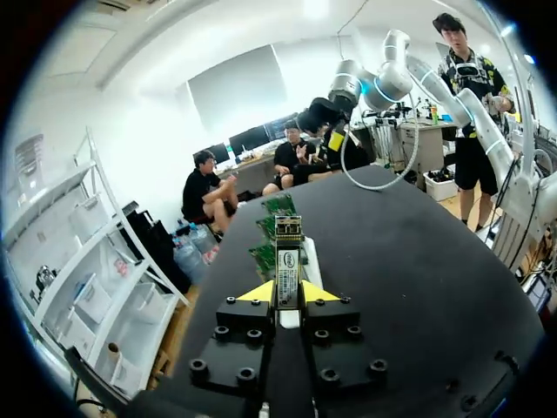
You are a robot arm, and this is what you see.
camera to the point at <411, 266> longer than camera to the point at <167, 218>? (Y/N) N
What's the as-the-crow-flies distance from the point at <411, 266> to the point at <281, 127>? 9.3 ft
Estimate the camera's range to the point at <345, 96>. 1.4 ft
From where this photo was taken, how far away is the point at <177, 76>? 6.6 ft
